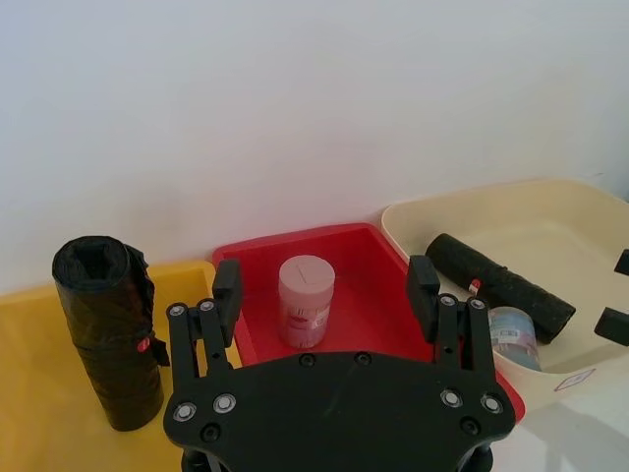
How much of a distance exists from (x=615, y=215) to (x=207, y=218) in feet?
1.819

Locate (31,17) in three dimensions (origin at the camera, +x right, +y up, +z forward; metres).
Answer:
(-0.169, 0.132, 0.230)

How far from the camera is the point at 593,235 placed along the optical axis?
569 mm

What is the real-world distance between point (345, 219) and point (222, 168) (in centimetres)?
16.7

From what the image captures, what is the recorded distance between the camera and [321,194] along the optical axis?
415mm

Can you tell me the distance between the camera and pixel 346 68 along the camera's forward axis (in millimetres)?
346

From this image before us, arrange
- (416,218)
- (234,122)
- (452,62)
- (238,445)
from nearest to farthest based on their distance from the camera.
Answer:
(238,445), (234,122), (452,62), (416,218)

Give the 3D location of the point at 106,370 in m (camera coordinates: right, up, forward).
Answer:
(-0.136, -0.088, 0.253)

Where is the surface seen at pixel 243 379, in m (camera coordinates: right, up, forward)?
(-0.020, -0.041, 0.112)

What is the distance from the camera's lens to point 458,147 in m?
0.471

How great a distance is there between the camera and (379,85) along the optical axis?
0.372 m

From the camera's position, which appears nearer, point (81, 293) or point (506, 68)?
point (81, 293)

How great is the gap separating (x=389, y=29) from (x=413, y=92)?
0.074 meters

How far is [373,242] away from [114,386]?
29.2cm

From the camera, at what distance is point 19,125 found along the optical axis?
26.6 centimetres

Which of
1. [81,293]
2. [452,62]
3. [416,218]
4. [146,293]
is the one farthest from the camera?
[416,218]

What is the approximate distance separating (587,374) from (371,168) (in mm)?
278

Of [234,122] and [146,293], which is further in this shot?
[234,122]

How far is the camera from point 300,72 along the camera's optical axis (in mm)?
328

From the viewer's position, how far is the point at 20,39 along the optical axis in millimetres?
235

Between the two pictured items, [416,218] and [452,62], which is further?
[416,218]

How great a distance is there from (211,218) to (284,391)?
28.9 centimetres

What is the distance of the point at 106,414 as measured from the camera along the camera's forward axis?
0.303 meters
